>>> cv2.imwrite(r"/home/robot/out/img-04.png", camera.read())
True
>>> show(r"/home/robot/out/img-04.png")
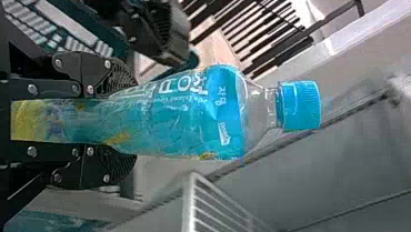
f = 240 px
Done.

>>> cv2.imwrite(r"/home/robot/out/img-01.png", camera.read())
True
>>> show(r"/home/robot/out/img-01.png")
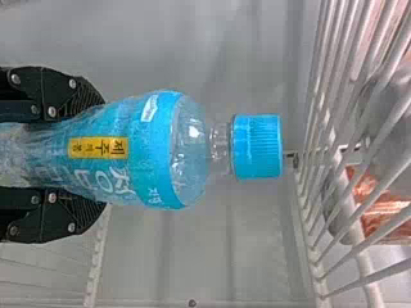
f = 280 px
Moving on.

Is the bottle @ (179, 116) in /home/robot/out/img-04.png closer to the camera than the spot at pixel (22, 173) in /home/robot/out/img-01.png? yes
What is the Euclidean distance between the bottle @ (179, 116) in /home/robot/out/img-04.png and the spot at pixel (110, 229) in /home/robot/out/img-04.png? approx. 18.8 inches
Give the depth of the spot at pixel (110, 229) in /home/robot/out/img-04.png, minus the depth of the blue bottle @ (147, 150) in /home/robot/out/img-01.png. 15.0 inches
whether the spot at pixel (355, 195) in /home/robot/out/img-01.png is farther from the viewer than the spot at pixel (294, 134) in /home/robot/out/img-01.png no
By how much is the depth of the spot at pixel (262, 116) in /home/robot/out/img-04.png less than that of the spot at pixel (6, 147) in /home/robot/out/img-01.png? 0.8 inches
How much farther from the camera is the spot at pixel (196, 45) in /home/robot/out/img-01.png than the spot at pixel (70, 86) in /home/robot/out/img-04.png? 4.5 inches
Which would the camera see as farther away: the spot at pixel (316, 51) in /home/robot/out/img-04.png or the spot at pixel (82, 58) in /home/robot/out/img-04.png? the spot at pixel (316, 51) in /home/robot/out/img-04.png
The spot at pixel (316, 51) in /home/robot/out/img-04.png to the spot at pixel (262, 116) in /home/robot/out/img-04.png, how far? approx. 8.1 inches
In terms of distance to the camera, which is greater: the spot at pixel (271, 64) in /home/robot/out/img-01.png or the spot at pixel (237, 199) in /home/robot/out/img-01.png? the spot at pixel (237, 199) in /home/robot/out/img-01.png
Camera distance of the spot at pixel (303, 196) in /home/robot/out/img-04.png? approx. 17.3 inches
